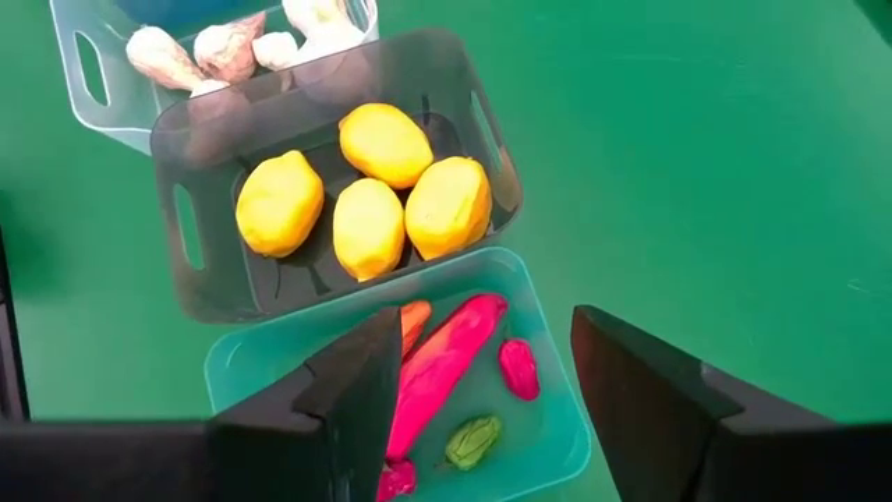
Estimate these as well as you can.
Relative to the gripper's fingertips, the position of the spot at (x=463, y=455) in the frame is lower.
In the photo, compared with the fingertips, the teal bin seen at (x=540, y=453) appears lower.
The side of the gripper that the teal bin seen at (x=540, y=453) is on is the right.
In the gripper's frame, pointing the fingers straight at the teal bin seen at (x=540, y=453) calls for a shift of 5.0 cm right and 16.6 cm down.
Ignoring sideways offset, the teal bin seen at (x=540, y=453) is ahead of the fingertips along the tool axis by 13.0 cm.
